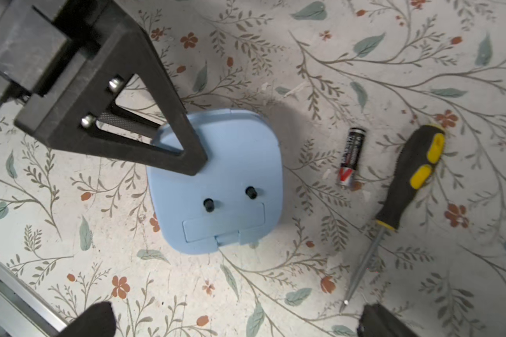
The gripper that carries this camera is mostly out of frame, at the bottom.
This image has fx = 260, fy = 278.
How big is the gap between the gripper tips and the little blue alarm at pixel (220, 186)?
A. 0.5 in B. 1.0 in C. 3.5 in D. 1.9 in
C
